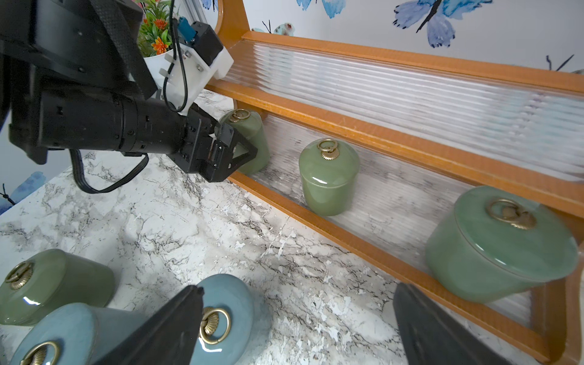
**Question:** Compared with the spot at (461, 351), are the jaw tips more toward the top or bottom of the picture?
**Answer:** Top.

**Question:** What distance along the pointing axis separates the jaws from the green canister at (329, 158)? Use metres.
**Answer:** Approx. 0.162 metres.

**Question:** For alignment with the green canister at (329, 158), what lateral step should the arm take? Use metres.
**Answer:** Right by 0.036 metres.

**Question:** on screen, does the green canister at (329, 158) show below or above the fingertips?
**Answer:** Above.

